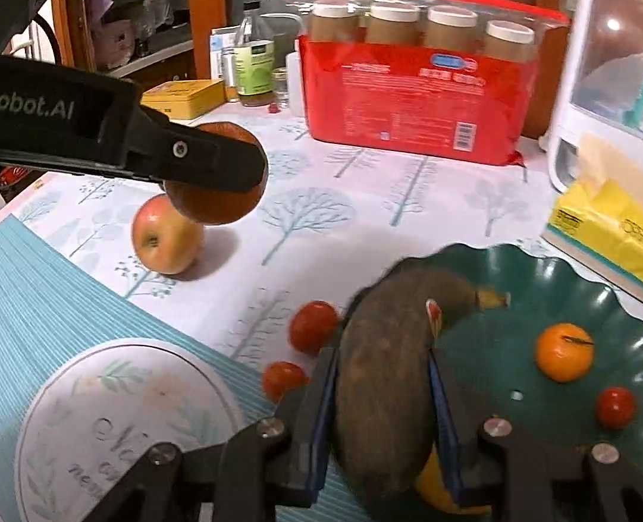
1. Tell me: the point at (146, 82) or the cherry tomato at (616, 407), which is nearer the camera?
The cherry tomato at (616, 407).
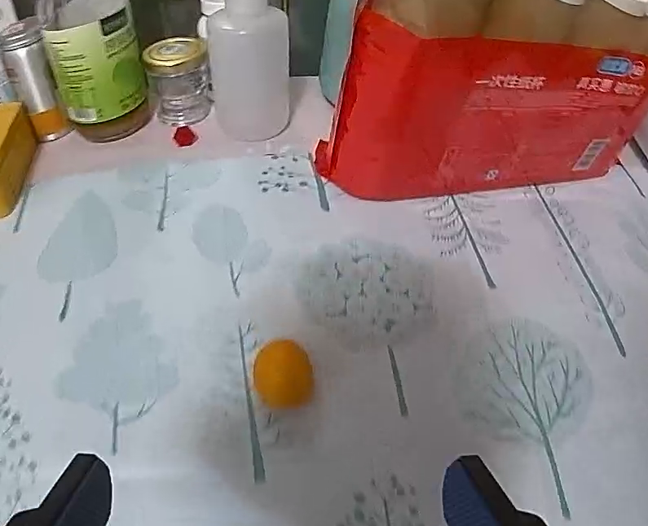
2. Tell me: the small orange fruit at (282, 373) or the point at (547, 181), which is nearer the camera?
The small orange fruit at (282, 373).
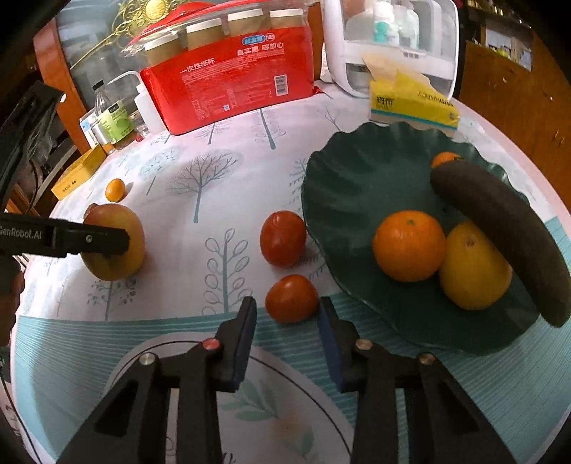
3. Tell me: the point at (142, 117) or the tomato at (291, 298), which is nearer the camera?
The tomato at (291, 298).
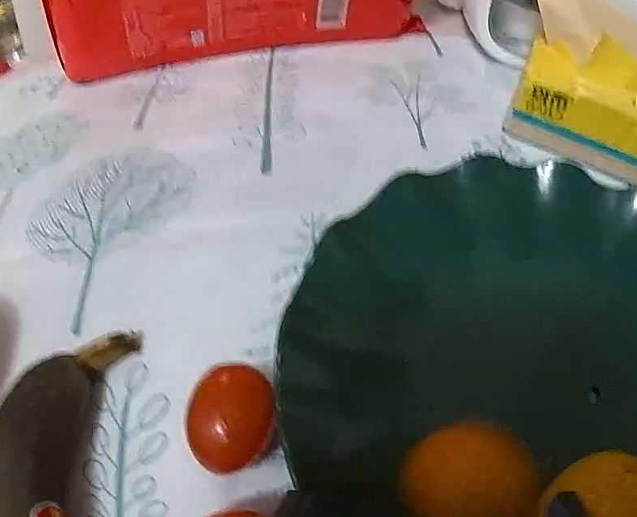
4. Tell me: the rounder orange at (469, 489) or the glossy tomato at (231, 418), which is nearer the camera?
The rounder orange.
